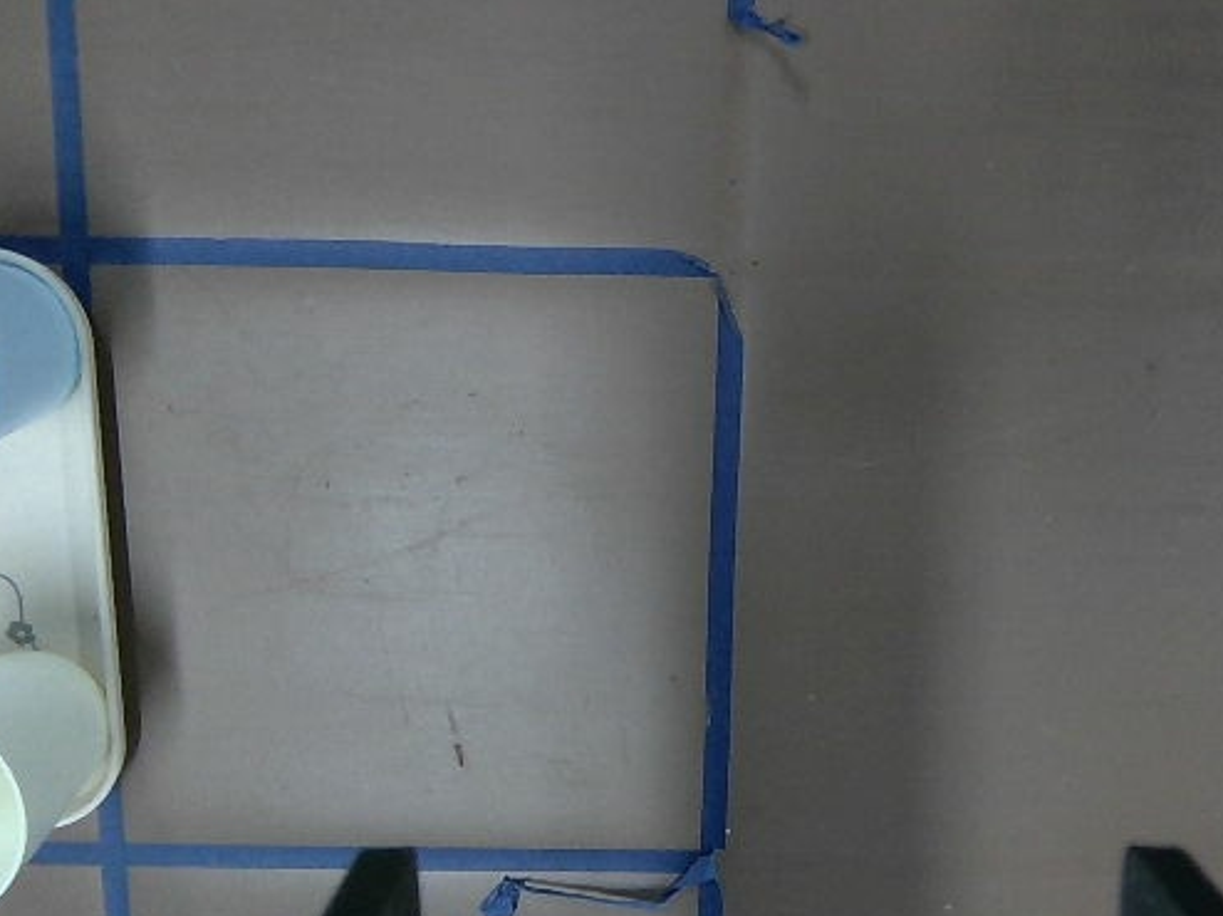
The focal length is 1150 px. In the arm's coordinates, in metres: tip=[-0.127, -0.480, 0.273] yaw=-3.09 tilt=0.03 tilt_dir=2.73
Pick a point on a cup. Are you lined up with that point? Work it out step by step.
Cup: pixel (1, 738)
Spot straight below the gripper: (708, 515)
Gap right in the picture ≈ -0.232 m
Gap up in the picture ≈ -0.053 m
Picture right, in the arm's axes = (cos(yaw), sin(yaw)) = (cos(-3.09), sin(-3.09)) = (-0.999, -0.052)
Picture up, in the arm's axes = (-sin(yaw), cos(yaw)) = (0.052, -0.999)
Move = gap right * picture right + gap up * picture up = -0.232 * (-0.999, -0.052) + (-0.053) * (0.052, -0.999) = (0.229, 0.065) m
Goal = tip + move = (-0.127, -0.480) + (0.229, 0.065) = (0.102, -0.415) m
Length of the move = sqrt(0.229^2 + 0.065^2) = 0.238 m
Lined up (within 0.02 m)? 0.238 >= 0.02, so no
